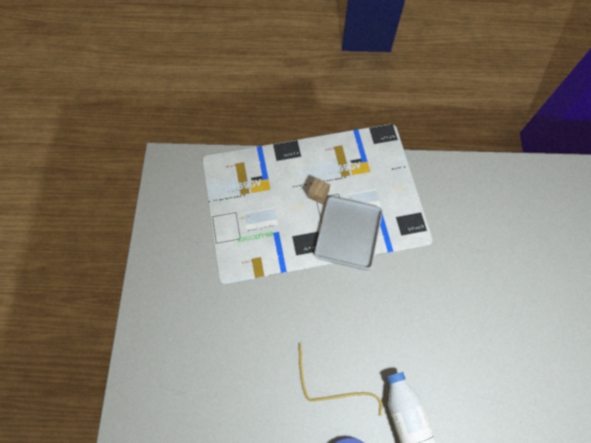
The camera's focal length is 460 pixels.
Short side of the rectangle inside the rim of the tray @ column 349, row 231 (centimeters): 10.6
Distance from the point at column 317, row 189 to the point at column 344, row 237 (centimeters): 10.7
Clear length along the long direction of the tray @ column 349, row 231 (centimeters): 12.4
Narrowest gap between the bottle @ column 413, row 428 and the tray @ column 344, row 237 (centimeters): 18.8
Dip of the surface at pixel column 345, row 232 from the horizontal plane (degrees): 0
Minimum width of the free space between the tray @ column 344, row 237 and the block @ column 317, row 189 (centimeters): 0.6
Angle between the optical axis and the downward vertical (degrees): 21
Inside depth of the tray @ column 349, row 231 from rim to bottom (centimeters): 1.4
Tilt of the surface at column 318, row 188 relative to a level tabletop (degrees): 1
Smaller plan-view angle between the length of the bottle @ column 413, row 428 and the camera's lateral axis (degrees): 74
